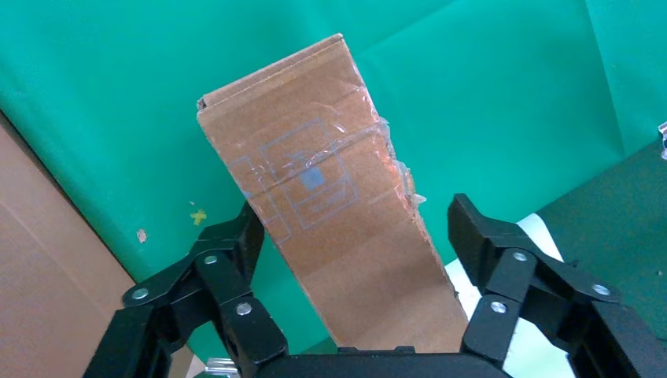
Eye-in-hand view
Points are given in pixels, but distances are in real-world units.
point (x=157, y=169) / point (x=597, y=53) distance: 50 centimeters.
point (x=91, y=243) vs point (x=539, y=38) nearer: Point (x=91, y=243).
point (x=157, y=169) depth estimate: 33 centimeters.
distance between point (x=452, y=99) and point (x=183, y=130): 28 centimeters.
